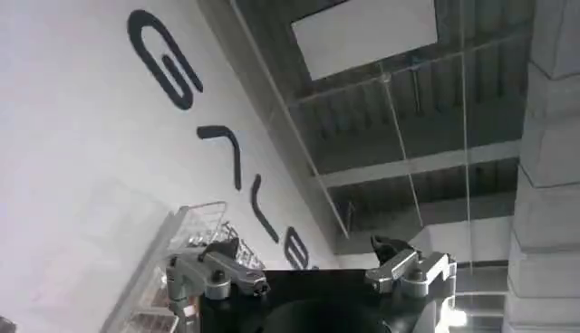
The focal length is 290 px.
| pixel column 436, row 127 depth estimate | 6.7 ft. |
| pixel column 380, row 100 camera depth | 6.9 ft. |
| farthest of pixel column 131, row 39 and the pale wall at column 82, row 162 | Pixel column 131, row 39. |
| larger camera distance the dark ribbed ceiling at column 426, row 118 or the bright rectangular panel at column 368, row 36 | The dark ribbed ceiling. |
